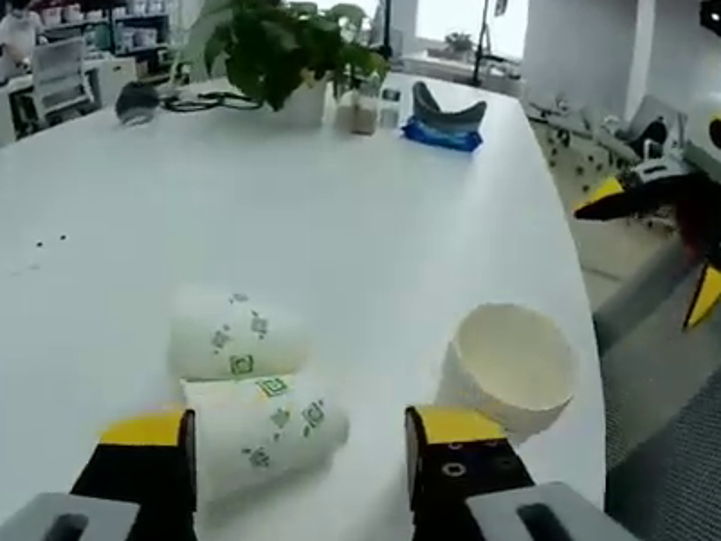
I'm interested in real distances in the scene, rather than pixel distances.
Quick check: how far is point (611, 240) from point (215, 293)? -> 9.4 feet
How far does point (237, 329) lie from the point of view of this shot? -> 0.8 feet
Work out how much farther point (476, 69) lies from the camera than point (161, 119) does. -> 6.1 feet
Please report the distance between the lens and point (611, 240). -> 7.7 feet
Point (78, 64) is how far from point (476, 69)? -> 10.2 feet
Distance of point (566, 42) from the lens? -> 13.4 feet
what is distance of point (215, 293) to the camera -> 0.8 feet
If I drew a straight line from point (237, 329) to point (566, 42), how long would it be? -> 19.2 feet
